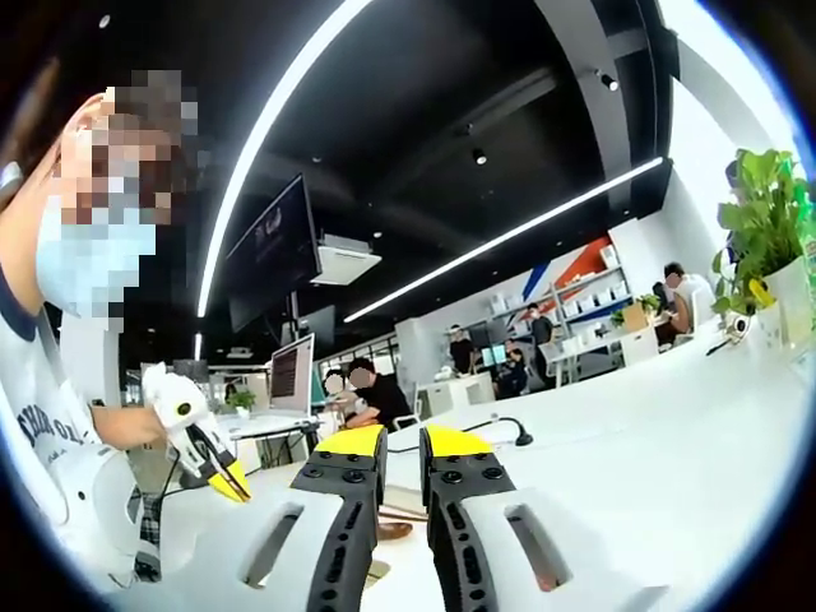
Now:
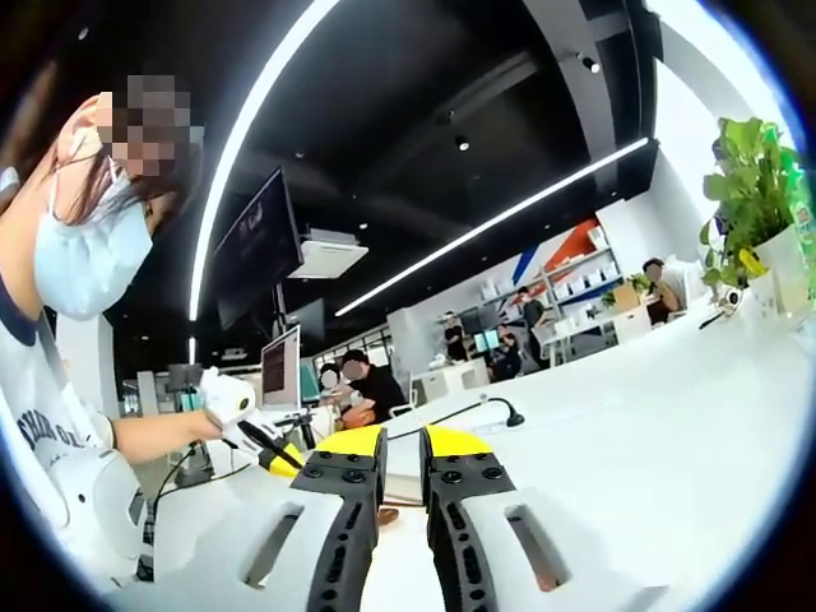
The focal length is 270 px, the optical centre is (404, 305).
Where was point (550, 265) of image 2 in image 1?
[560, 282]
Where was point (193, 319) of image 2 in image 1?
[200, 316]
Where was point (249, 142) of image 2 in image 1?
[268, 144]
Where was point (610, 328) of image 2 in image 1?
[617, 348]
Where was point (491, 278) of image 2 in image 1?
[501, 292]
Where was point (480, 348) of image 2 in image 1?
[486, 363]
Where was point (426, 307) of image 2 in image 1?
[434, 319]
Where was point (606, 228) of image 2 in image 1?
[617, 247]
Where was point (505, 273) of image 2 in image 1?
[515, 288]
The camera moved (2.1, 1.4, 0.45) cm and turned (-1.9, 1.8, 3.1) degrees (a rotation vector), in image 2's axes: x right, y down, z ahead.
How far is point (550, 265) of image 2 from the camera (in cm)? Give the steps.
In image 1: (560, 282)
Lens distortion: too large to triangulate
Depth by eye ~ 467.7 cm
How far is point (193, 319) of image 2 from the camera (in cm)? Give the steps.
In image 1: (200, 316)
Lens distortion: too large to triangulate
Depth by eye ~ 412.7 cm
